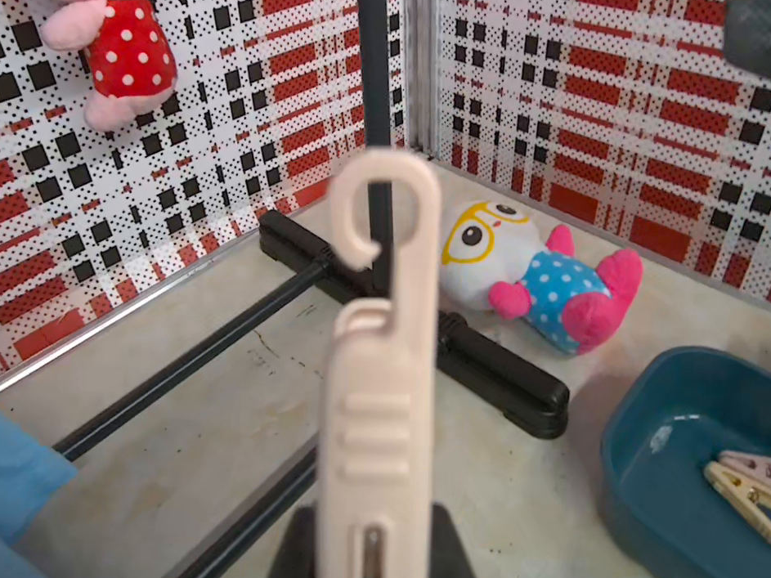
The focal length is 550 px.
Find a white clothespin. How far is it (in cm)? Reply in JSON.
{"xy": [376, 425], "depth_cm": 6.4}
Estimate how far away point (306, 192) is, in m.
0.793
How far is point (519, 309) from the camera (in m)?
0.499
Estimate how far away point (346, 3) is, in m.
0.705
